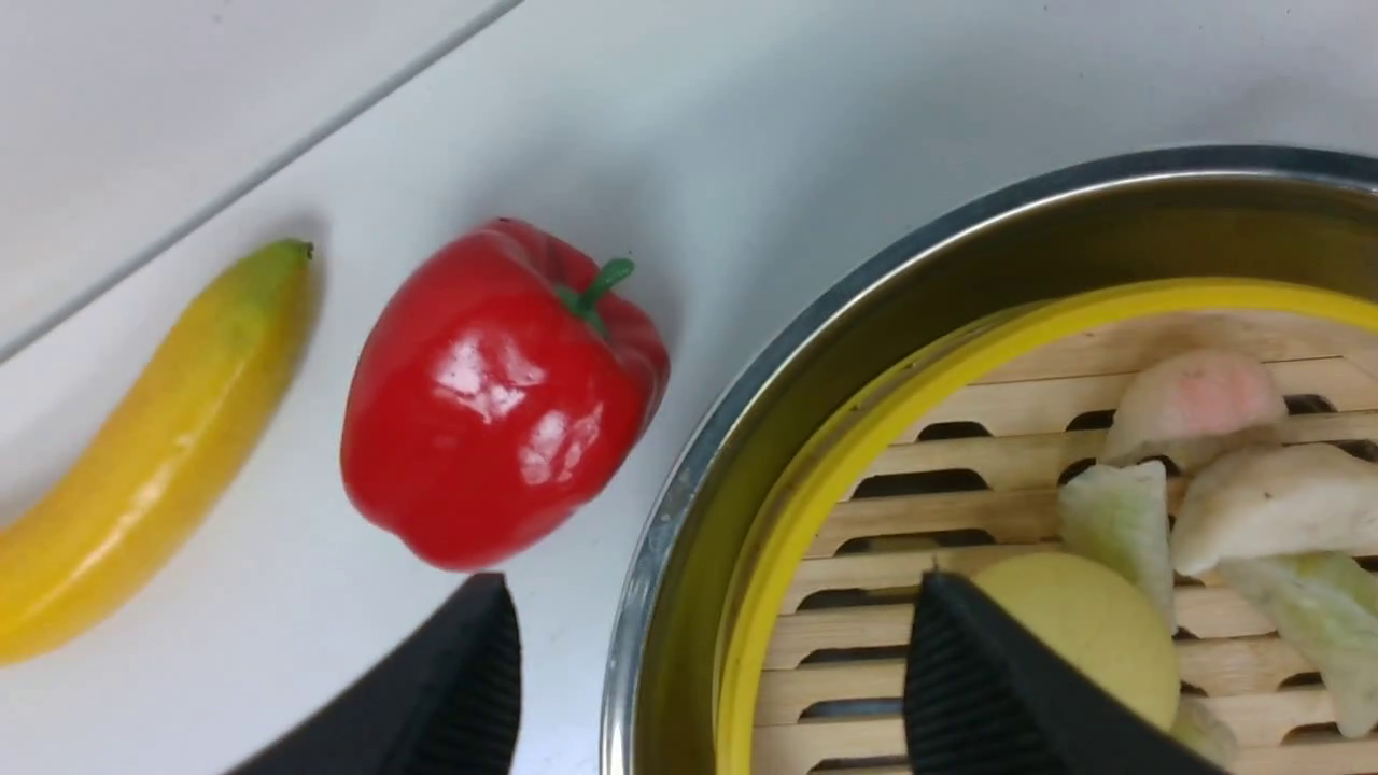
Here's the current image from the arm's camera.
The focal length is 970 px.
Determine the physical width of the red pepper @ (514, 362). Give it in inches. Roughly is fine.
3
